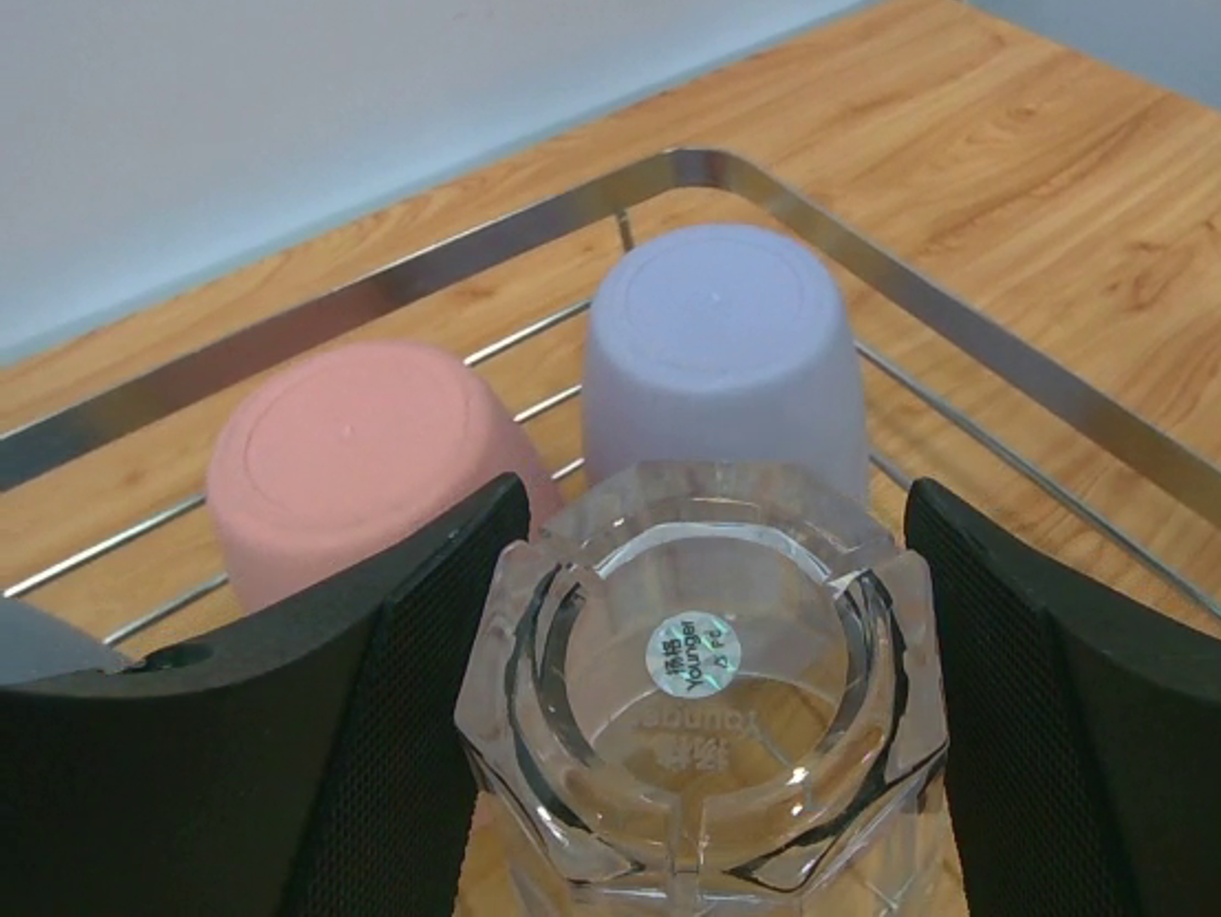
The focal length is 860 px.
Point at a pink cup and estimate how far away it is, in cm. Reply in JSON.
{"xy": [369, 437], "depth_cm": 15.4}
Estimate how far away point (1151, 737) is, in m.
0.07
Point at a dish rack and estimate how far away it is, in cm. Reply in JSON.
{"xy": [60, 437], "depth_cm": 18.9}
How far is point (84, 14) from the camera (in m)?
0.33
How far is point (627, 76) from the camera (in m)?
0.52
